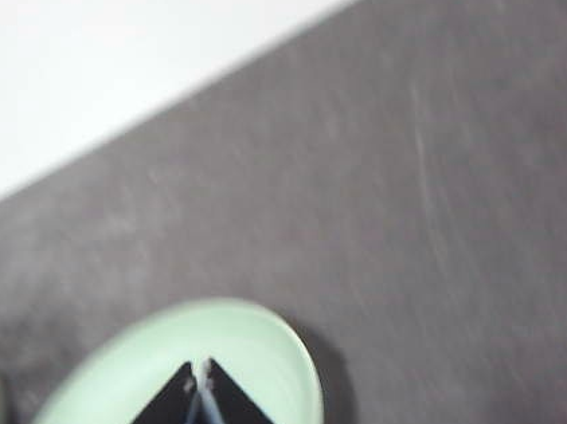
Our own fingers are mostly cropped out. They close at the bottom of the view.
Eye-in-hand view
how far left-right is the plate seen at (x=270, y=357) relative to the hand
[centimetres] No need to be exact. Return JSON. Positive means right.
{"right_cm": 4}
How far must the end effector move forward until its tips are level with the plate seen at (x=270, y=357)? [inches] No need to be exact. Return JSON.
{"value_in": 7}
